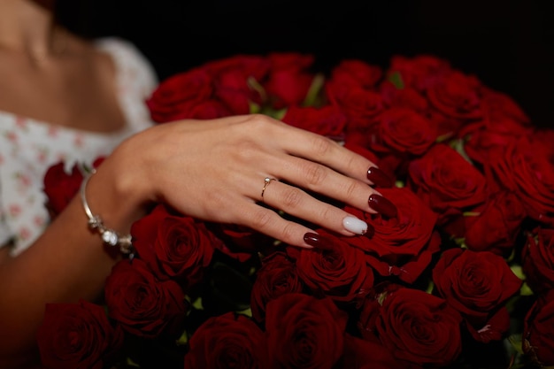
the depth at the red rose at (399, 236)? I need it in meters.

The camera is 0.429 m from the red rose at (399, 236).

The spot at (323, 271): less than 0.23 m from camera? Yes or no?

No.

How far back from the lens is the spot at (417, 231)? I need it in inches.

16.9 in.

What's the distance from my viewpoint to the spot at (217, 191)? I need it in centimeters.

Roughly 47.2 cm from the viewpoint.

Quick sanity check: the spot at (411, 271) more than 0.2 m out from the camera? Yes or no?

Yes.

